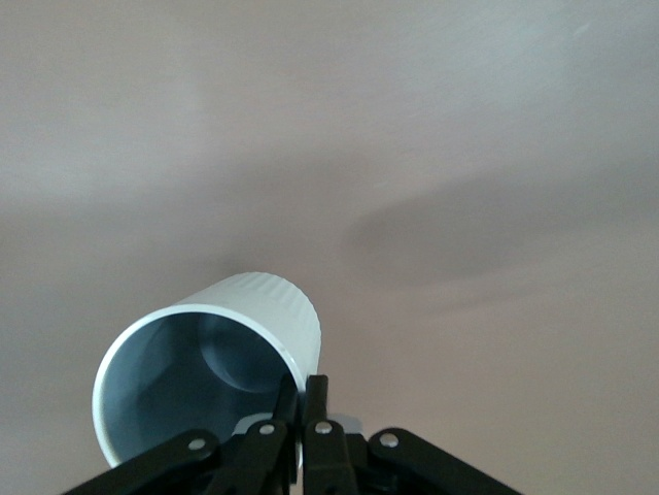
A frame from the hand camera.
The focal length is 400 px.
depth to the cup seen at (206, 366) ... 0.22 meters
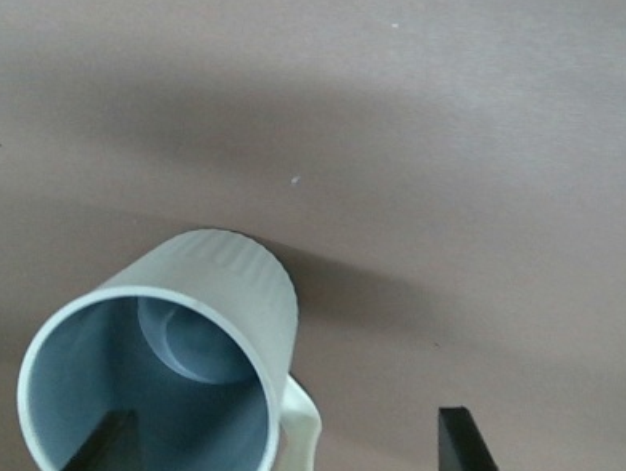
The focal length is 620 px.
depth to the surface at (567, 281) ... 0.27 meters
